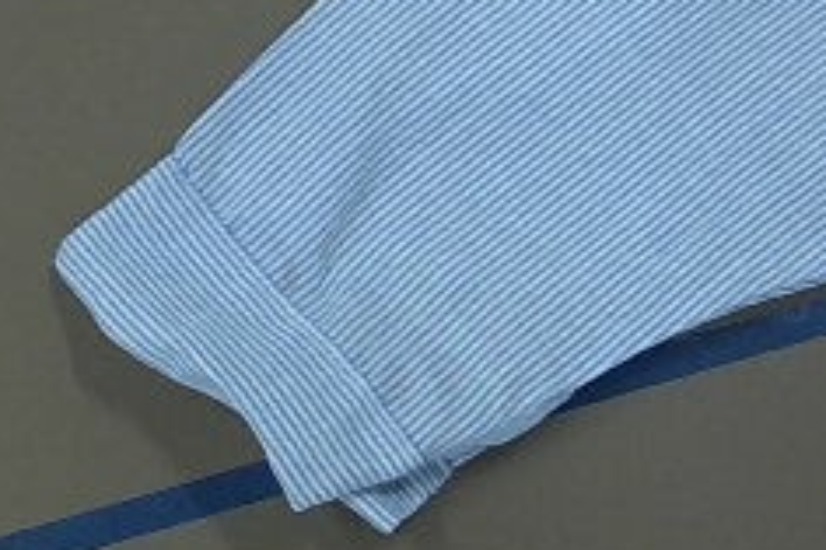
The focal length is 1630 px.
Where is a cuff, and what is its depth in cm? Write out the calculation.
Location: (159, 267)
Edge pixels: (106, 207), (350, 491)
Apparent size = √((350 - 106)² + (491 - 207)²) = 374 px
Real size ≈ 9.9 cm
Depth = focal length · real size / apparent size = 1630 · 9.9 / 374 = 43.1 cm
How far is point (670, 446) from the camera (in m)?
0.442
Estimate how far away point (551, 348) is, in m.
0.436
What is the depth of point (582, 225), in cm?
44.5
